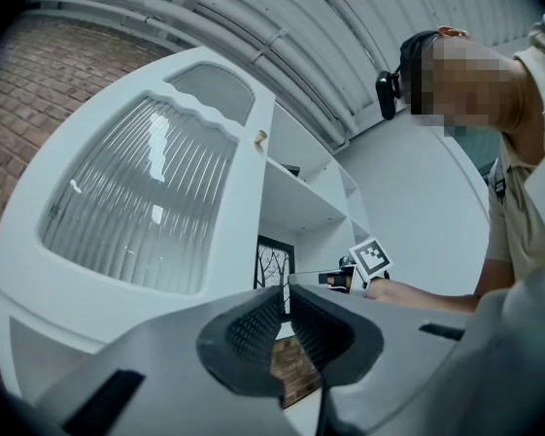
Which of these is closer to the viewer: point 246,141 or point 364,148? point 246,141
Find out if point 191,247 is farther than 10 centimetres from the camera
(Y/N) Y
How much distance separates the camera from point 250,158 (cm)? 24.0 centimetres
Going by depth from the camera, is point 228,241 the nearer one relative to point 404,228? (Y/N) Y
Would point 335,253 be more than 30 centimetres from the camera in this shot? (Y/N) Y
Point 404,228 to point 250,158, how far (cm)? 104.6 centimetres
